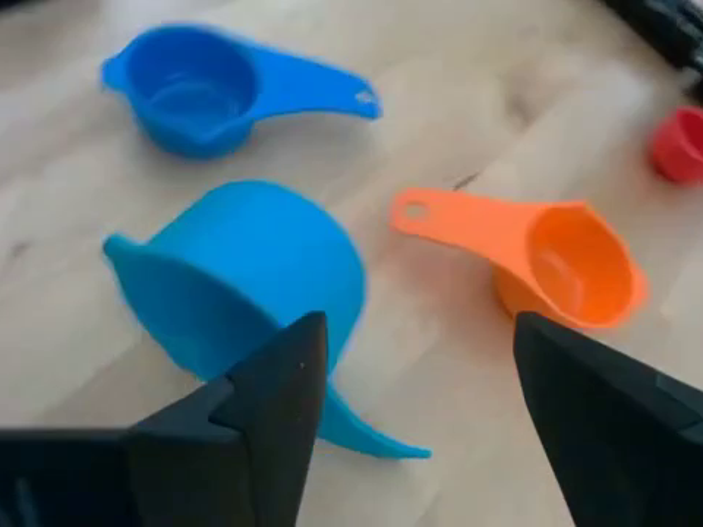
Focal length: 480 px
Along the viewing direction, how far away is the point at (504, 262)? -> Around 23.1 centimeters.
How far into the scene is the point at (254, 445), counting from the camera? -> Around 6.6 centimeters.
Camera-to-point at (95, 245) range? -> Around 22.0 centimeters.
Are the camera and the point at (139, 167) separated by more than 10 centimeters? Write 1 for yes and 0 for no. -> 1
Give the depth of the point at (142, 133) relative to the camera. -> Around 25.0 centimeters.
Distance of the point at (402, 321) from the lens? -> Around 24.7 centimeters.
